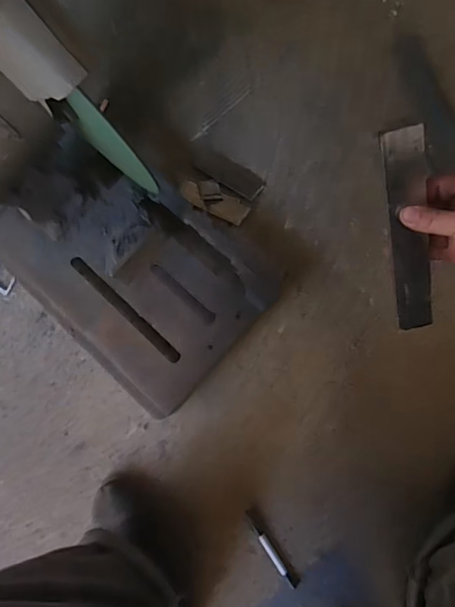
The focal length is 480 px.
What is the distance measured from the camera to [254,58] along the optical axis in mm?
900

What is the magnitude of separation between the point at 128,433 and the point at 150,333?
0.189 meters

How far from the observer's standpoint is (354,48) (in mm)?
870

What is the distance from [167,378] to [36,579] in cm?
32.2

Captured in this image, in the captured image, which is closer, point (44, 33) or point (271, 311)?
point (44, 33)

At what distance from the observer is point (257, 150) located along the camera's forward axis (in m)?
0.873

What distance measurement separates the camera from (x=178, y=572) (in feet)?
2.553

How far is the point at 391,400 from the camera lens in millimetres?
753

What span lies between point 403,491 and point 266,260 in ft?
1.404

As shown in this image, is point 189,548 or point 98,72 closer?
point 189,548

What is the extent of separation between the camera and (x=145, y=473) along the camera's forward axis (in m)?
0.821

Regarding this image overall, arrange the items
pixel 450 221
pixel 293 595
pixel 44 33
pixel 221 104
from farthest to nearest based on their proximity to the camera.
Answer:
pixel 221 104 > pixel 293 595 > pixel 450 221 > pixel 44 33

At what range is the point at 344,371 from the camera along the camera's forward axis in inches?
30.94

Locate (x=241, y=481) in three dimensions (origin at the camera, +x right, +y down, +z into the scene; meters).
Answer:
(0.024, 0.296, 0.789)

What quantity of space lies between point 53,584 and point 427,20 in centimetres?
105.2

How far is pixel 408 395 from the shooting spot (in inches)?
29.23

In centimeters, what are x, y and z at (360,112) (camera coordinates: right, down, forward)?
(23.5, -33.7, 84.5)

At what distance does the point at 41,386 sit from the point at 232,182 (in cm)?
51.3

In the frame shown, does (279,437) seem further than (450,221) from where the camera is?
Yes

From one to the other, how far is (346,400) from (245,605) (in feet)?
1.186

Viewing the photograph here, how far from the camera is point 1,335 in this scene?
36.50 inches

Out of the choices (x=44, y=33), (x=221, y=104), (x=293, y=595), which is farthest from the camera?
(x=221, y=104)

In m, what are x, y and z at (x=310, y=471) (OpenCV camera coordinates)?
(0.135, 0.276, 0.776)
